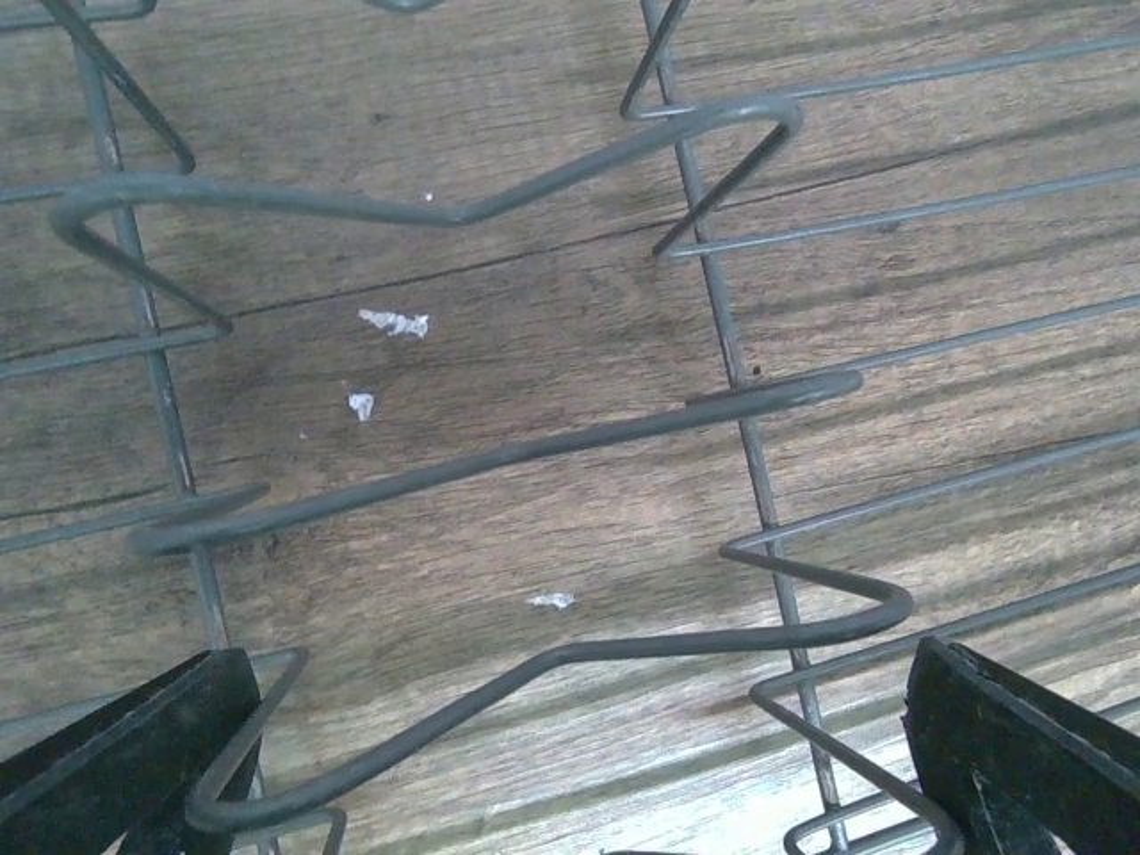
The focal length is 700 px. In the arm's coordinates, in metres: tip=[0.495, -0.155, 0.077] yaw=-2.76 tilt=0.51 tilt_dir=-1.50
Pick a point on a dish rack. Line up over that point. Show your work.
Dish rack: pixel (196, 524)
Going straight down, the gripper lands at: (533, 602)
Gap right in the image: about -0.071 m
Gap up in the image: about 0.020 m
Image right, in the arm's axes = (cos(yaw), sin(yaw)) = (cos(-2.76), sin(-2.76)) = (-0.928, -0.372)
Image up, in the arm's axes = (-sin(yaw), cos(yaw)) = (0.372, -0.928)
Move = gap right * image right + gap up * image up = -0.071 * (-0.928, -0.372) + 0.020 * (0.372, -0.928) = (0.073, 0.008) m
Target = tip + move = (0.495, -0.155) + (0.073, 0.008) = (0.568, -0.147) m
Distance to move = sqrt(0.073^2 + 0.008^2) = 0.073 m
Already lined up (within 0.02 m)? 0.073 >= 0.02, so no
